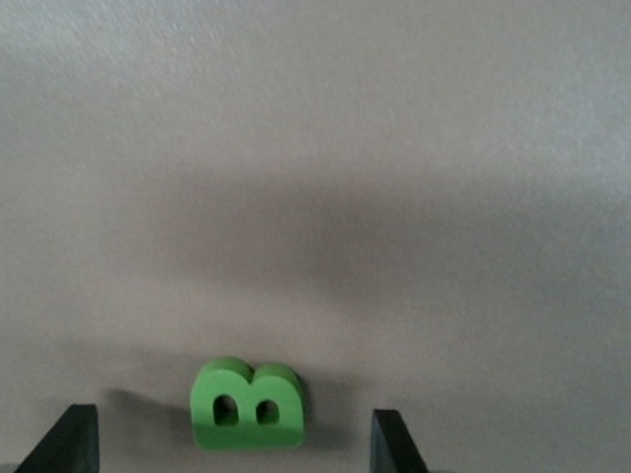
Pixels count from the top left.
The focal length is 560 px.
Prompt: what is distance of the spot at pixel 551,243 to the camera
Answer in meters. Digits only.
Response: 0.16

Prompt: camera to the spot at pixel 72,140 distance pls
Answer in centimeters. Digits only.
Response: 14

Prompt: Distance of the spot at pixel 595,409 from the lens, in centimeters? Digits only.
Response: 17

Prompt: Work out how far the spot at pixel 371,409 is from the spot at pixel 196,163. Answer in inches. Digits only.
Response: 3

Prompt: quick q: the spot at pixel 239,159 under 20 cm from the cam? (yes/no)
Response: yes

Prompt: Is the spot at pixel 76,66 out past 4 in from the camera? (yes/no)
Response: yes

